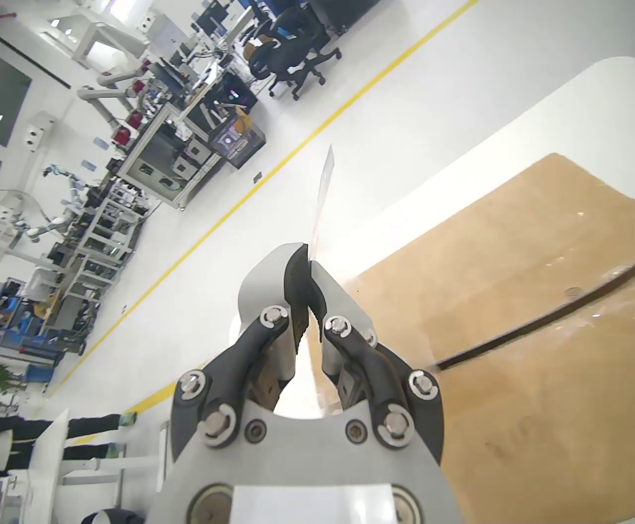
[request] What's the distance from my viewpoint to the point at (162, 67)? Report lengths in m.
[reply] Around 2.314 metres.
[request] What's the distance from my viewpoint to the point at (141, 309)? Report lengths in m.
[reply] Around 2.823 metres.
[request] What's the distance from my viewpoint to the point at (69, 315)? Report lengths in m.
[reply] Around 3.931 metres.
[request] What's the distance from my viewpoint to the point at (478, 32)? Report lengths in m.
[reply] Around 1.353 metres.
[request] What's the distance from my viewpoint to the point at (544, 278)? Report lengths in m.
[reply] Around 0.166 metres.
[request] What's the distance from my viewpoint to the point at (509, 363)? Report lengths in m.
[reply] Around 0.162 metres.
